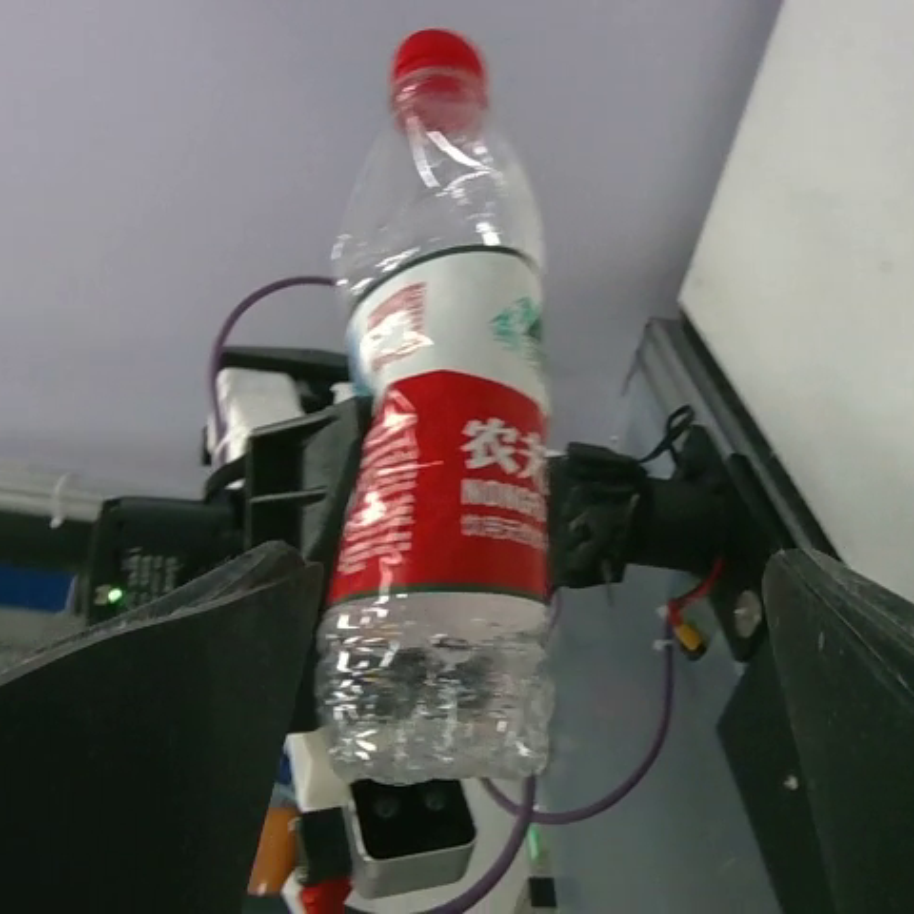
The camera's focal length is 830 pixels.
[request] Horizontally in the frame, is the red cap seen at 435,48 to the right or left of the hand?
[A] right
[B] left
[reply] B
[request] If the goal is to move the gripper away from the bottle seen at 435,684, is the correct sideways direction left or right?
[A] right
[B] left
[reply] A
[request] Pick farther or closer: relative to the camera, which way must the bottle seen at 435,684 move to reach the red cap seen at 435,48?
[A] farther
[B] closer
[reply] A
